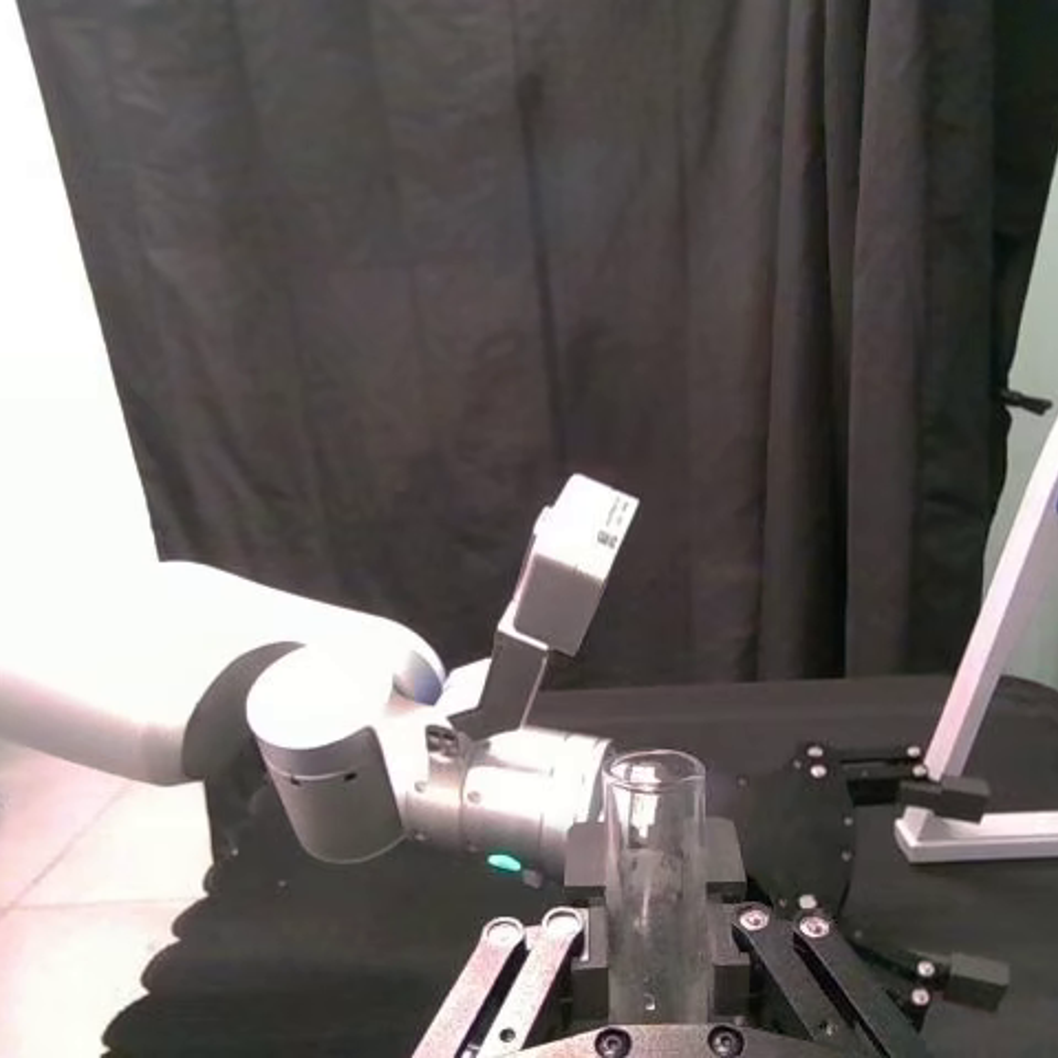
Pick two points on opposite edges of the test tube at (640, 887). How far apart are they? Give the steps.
Physical size ≈ 1.7 cm
Edges: (604, 889), (706, 886)
Apparent size = √((706 - 604)² + (889 - 886)²) = 102 px
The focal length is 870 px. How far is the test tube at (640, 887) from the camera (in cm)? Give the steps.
Distance from the camera = focal length × physical size / apparent size = 870 × 1.7 / 102 = 14.5 cm
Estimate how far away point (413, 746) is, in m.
0.347
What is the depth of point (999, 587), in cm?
46.2
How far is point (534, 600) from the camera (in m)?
0.266
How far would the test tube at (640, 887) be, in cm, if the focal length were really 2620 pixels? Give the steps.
Distance from the camera = focal length × physical size / apparent size = 2620 × 1.7 / 102 = 43.7 cm
